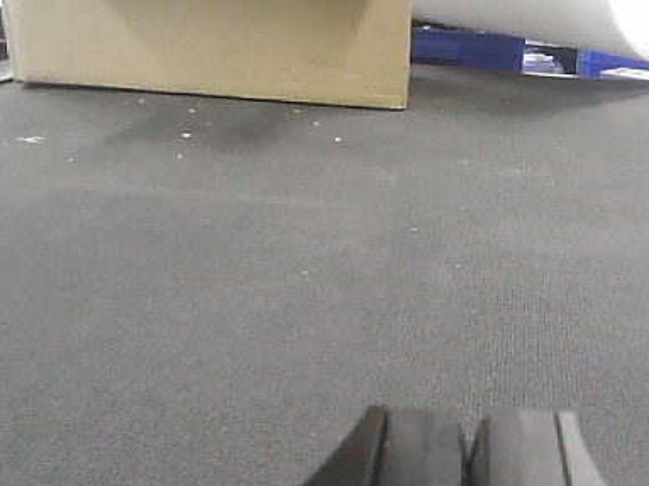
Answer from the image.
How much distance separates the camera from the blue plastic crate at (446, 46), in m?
1.311m.
